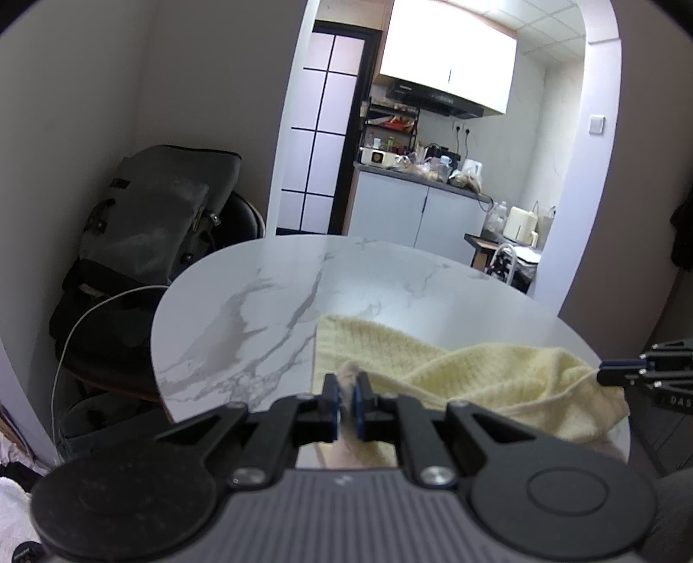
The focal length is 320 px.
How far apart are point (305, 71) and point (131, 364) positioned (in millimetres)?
2528

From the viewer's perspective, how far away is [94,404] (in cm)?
58.3

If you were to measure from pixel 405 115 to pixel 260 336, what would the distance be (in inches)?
98.24

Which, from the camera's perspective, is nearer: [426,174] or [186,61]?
[186,61]

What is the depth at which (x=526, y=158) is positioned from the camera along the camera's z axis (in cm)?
235.1

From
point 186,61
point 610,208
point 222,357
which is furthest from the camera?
point 610,208

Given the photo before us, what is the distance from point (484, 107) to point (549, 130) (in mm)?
794

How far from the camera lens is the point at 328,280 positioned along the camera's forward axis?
0.406 m

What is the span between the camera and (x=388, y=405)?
0.105 m

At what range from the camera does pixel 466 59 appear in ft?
5.457

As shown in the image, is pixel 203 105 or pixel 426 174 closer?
pixel 203 105

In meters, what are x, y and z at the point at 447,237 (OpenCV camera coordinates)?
(0.762, -0.499, 2.219)

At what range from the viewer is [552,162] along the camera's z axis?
2.068 metres

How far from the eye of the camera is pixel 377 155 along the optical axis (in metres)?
1.998

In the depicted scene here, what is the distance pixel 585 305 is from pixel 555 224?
38.4 centimetres

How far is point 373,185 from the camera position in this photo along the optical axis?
80.23 inches

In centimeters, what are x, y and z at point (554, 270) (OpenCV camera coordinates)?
(91.0, -15.1, 115.6)

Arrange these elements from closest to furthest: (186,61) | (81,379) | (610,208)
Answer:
(81,379), (186,61), (610,208)

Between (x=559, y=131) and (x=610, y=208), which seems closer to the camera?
(x=610, y=208)

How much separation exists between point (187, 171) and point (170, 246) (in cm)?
21.3

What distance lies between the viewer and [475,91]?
5.850 feet

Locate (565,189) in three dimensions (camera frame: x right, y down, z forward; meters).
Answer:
(0.973, -0.507, 1.083)

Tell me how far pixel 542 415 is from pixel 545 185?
2746 millimetres
